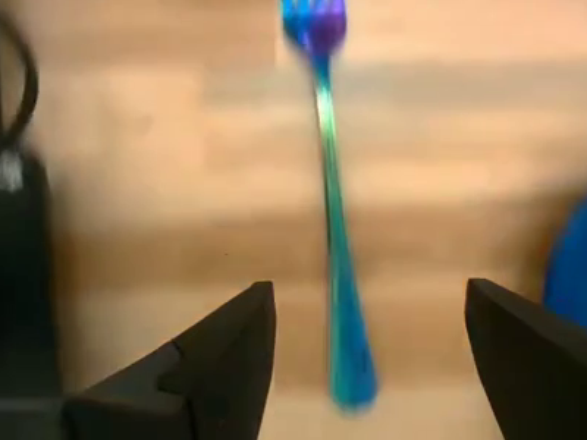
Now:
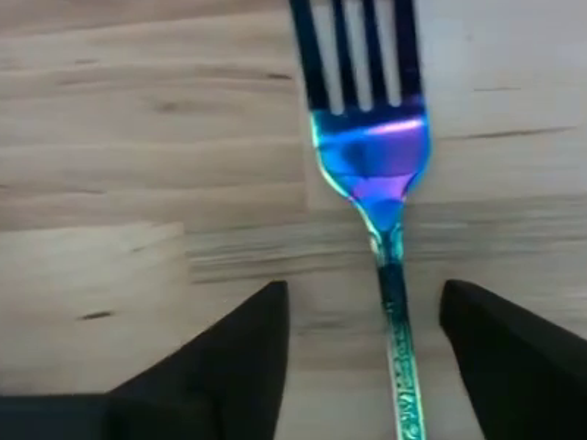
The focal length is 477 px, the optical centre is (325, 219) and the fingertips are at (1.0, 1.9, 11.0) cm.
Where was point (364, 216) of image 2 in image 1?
[311, 72]
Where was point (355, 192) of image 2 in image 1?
[305, 53]
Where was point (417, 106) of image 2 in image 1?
out of view
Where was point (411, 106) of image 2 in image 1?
out of view
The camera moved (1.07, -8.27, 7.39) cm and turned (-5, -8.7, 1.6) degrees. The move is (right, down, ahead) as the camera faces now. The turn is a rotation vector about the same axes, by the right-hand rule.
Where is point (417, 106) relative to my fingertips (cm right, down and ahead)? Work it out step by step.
In image 1: out of view, so can't triangulate
Depth: about 10.1 cm
Right of the camera = (x - centre x) * depth / focal length = (417 - 325) * 10.1 / 477 = 1.9 cm
Down from the camera = (y - centre y) * depth / focal length = (106 - 219) * 10.1 / 477 = -2.4 cm
From the fingertips = (right, down, depth) - fingertips = (1.9, -2.4, 10.1) - (1.0, 1.9, 11.0) = (0.9, -4.3, -0.9) cm
Between the fingers? no
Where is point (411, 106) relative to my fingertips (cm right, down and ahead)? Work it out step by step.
In image 1: out of view, so can't triangulate
Depth: about 10.1 cm
Right of the camera = (x - centre x) * depth / focal length = (411 - 325) * 10.1 / 477 = 1.8 cm
Down from the camera = (y - centre y) * depth / focal length = (106 - 219) * 10.1 / 477 = -2.4 cm
From the fingertips = (right, down, depth) - fingertips = (1.8, -2.4, 10.1) - (1.0, 1.9, 11.0) = (0.8, -4.3, -0.9) cm
Between the fingers? no
